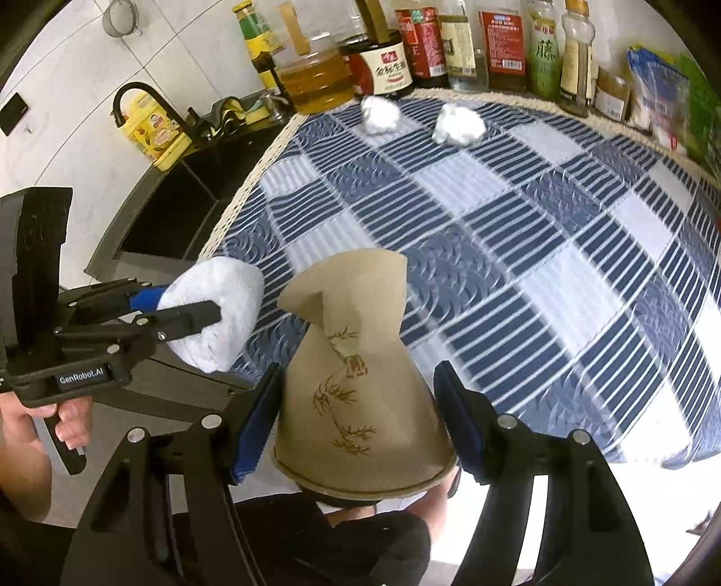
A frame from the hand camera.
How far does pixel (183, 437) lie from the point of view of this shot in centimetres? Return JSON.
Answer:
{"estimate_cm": 6}
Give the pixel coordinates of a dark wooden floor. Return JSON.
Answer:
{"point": null}
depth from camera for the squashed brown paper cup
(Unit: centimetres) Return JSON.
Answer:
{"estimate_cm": 9}
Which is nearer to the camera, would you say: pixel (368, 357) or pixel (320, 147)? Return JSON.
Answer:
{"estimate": "pixel (368, 357)"}
